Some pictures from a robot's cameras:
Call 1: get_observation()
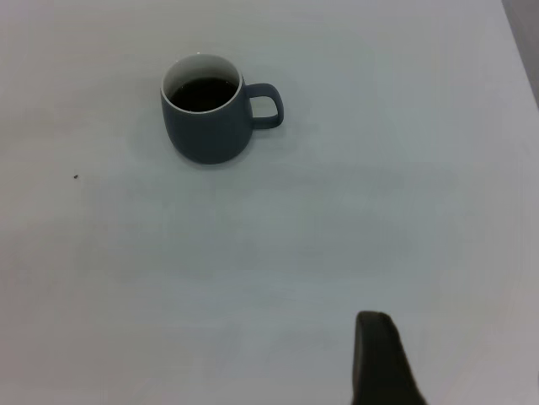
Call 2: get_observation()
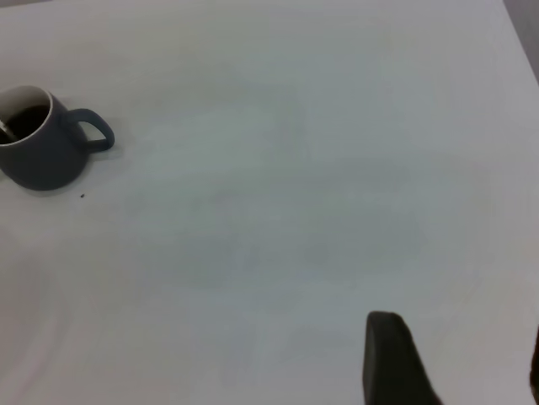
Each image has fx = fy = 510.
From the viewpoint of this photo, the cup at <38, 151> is 51 centimeters away.
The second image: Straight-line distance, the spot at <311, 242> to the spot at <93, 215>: 23 centimeters.
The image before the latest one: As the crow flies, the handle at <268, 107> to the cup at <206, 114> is 13 centimeters.
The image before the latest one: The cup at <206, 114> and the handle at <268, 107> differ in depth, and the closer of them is the cup.
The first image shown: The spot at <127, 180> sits 55 centimeters from the camera.
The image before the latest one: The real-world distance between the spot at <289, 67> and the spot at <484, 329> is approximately 36 centimeters.
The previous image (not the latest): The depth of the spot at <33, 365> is 45 centimeters.
